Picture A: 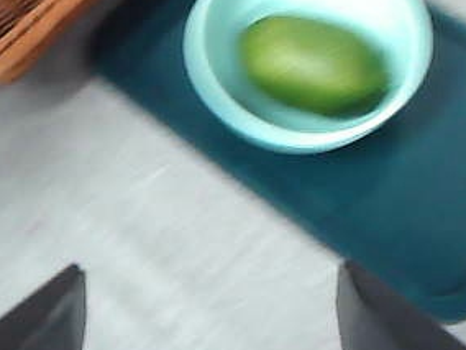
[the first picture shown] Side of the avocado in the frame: right.
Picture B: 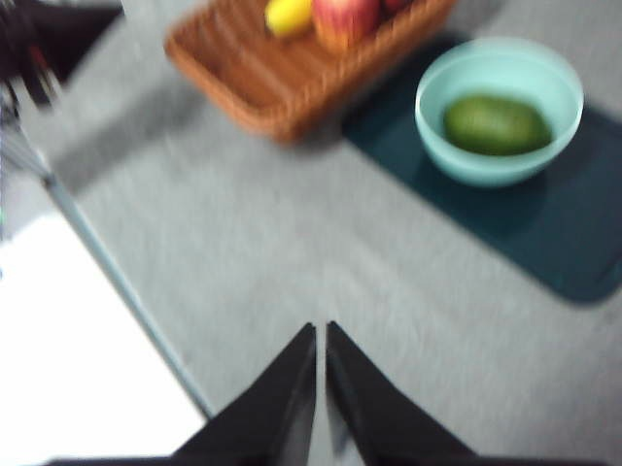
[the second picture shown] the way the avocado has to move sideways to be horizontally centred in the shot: left.
